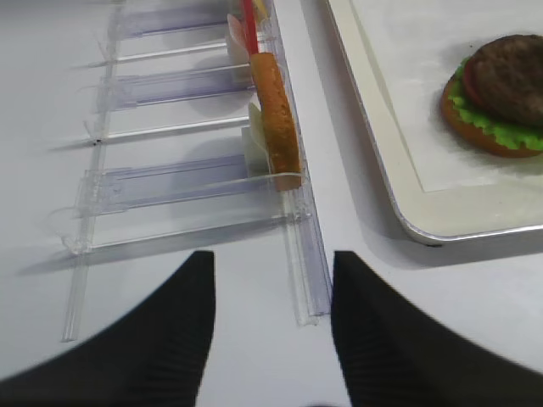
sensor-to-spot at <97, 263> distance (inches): 13.2
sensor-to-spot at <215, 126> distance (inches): 16.2
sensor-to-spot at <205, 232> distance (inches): 13.7
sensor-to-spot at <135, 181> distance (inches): 15.0
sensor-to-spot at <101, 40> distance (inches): 19.4
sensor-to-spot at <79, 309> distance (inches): 12.6
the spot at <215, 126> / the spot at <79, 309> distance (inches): 7.9
